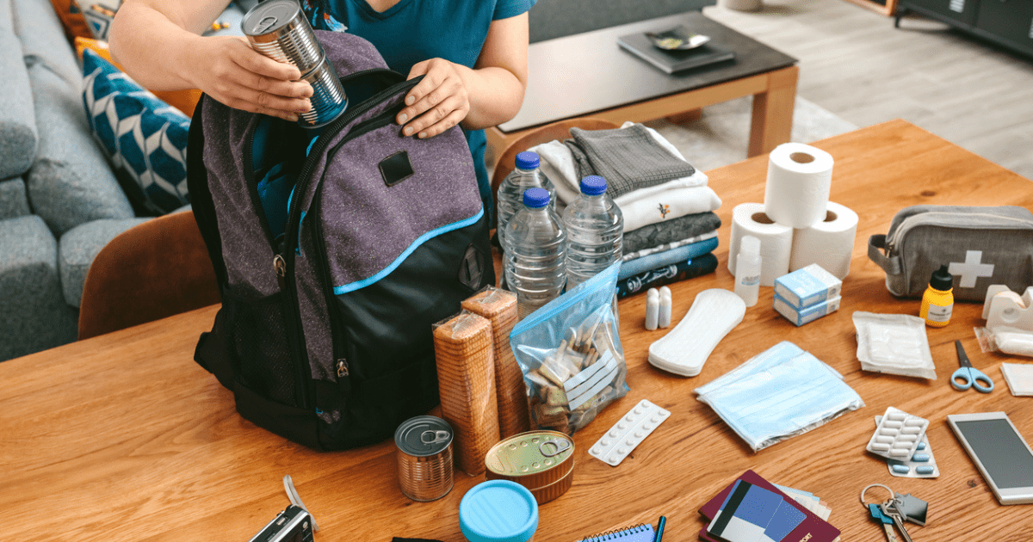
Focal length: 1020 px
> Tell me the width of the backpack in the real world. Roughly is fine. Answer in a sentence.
Width-wise, the backpack comes in at 0.3 meters.
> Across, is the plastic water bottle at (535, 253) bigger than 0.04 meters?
Yes.
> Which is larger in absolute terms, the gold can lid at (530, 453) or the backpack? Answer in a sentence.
Out of the gold can lid at (530, 453) and the backpack, the one that is bigger in person is the backpack.
